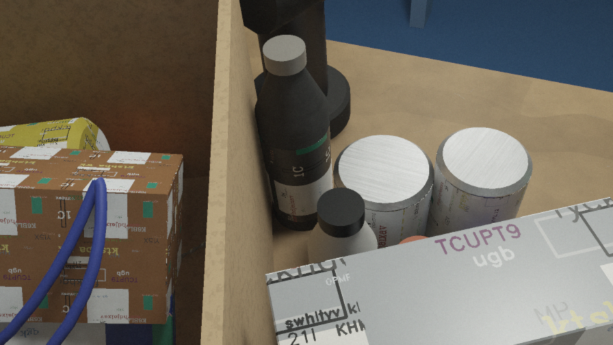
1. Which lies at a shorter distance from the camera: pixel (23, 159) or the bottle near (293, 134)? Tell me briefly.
Pixel (23, 159), it seems.
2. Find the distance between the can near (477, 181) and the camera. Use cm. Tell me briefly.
Looks like 37.1 cm.
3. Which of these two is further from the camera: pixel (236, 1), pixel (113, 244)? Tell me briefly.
Pixel (236, 1), by depth.
